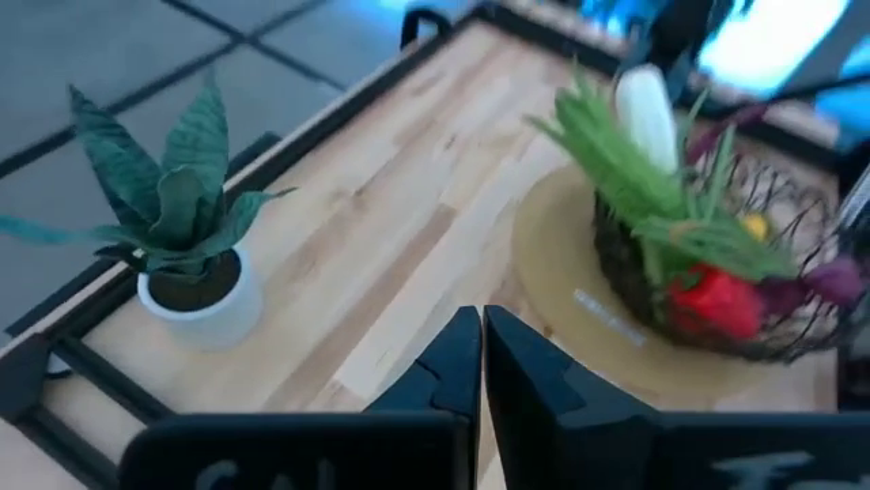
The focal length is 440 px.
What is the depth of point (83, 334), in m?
0.434
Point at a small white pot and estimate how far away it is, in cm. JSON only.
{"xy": [210, 328], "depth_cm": 40.8}
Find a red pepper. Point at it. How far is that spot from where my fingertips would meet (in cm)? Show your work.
Where the fingertips would meet: pixel (480, 327), depth ≈ 11.0 cm
Red pepper: pixel (721, 305), depth ≈ 41.1 cm
Forward = object depth − fingertip depth = 41.1 − 11.0 = 30.1 cm
Right of the fingertips ≈ 25.5 cm
Down from the fingertips ≈ 3.3 cm
Total distance = √(forward² + right² + down²) = √(30.1² + 25.5² + 3.3²) = 39.6 cm
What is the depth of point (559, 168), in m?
0.677
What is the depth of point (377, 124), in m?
0.679
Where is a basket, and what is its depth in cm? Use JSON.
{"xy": [766, 191], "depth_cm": 70.1}
